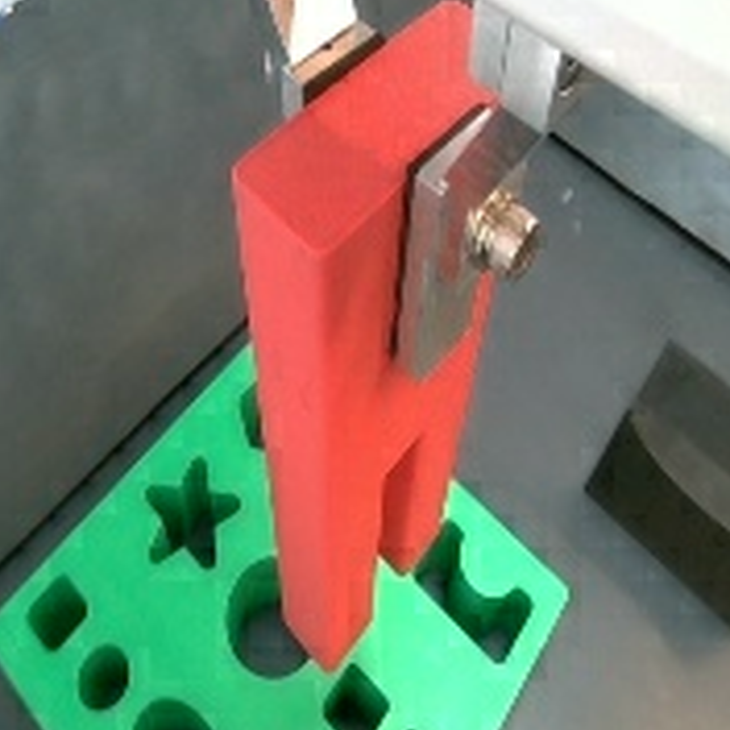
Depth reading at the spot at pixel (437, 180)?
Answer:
approx. 11.7 cm
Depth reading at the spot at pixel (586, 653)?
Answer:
approx. 40.1 cm
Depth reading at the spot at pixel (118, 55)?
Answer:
approx. 49.0 cm
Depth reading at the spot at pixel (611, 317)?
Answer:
approx. 53.5 cm
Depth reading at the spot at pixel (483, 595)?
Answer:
approx. 36.1 cm
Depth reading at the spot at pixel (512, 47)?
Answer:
approx. 10.3 cm
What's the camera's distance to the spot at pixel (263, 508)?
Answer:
approx. 37.5 cm
